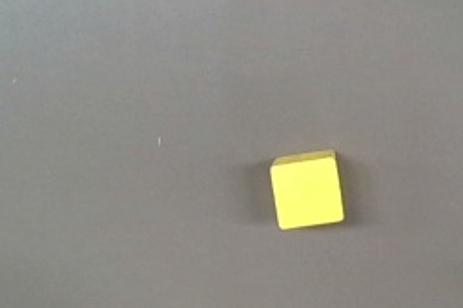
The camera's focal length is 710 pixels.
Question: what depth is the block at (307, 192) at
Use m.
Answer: It's 0.532 m away.

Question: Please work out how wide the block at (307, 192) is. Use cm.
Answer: Best guess: 5.3 cm.

